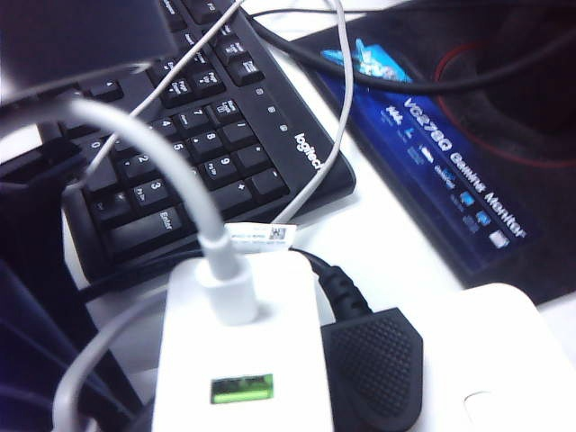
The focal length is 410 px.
Operator: Camera-to-green port range? Roughly is fine.
Robot: 3 inches.
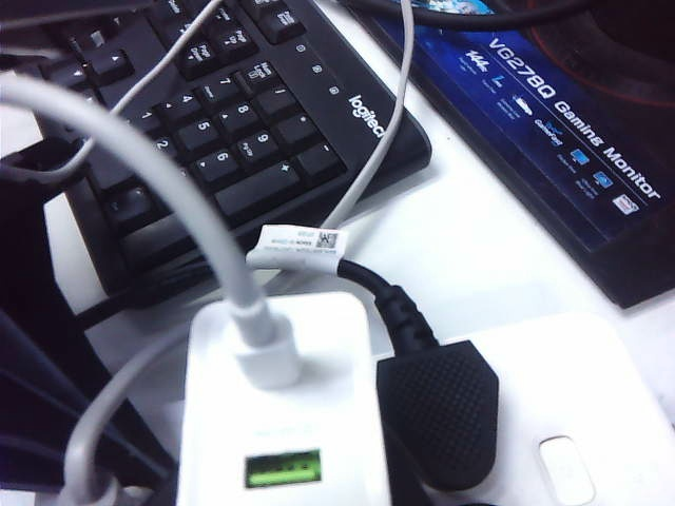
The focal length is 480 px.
Operator: Camera-to-round black plug range? Roughly is fine.
Robot: 5 inches.
